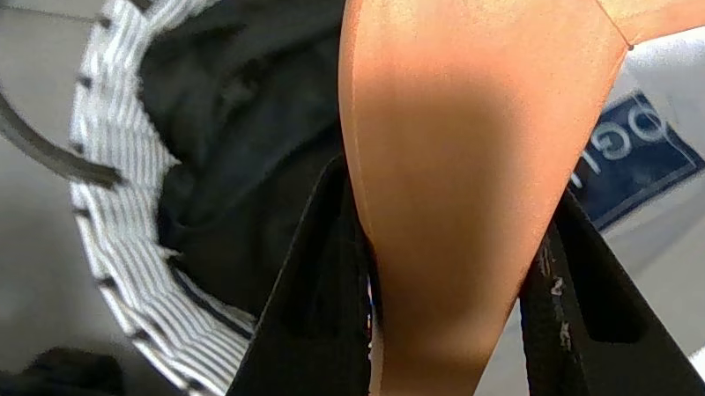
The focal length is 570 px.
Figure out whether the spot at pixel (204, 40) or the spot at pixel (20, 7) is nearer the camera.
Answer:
spot at pixel (204, 40)
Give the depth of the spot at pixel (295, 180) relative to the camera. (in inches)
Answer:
13.2
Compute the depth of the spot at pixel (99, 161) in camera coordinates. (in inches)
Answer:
13.5
